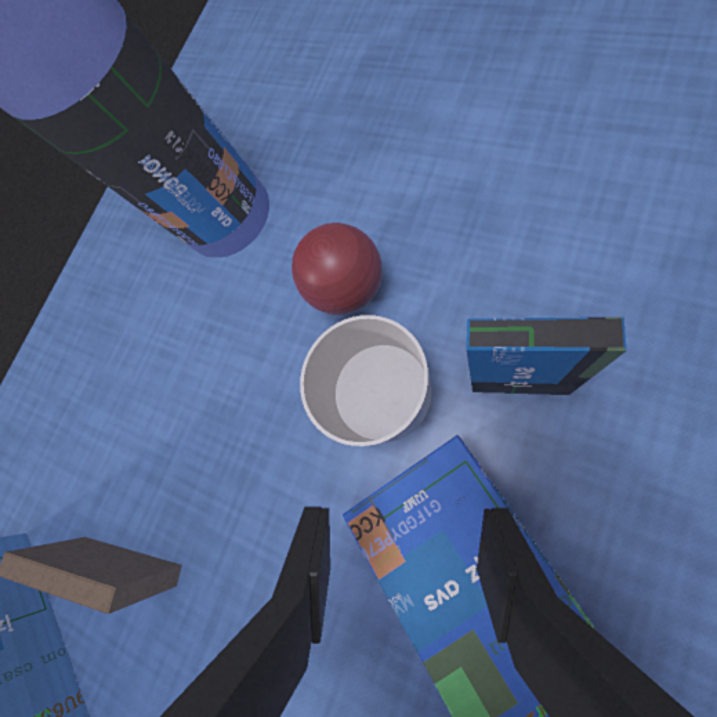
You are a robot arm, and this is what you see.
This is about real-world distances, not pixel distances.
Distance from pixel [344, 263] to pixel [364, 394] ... 6.2 centimetres
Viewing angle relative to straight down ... 22 degrees
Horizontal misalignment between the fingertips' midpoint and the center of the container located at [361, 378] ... 5.8 centimetres
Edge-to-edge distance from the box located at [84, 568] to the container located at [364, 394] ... 10.1 centimetres
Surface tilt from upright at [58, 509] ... 90 degrees
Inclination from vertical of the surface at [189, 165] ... 0 degrees
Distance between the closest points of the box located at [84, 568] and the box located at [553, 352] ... 16.2 centimetres
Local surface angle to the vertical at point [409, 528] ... 90 degrees
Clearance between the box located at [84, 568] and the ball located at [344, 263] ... 13.8 centimetres
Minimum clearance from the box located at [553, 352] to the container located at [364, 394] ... 1.6 centimetres
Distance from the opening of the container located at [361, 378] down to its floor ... 3.2 centimetres
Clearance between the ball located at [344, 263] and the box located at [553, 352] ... 5.6 centimetres
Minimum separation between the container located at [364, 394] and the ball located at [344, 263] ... 1.1 centimetres
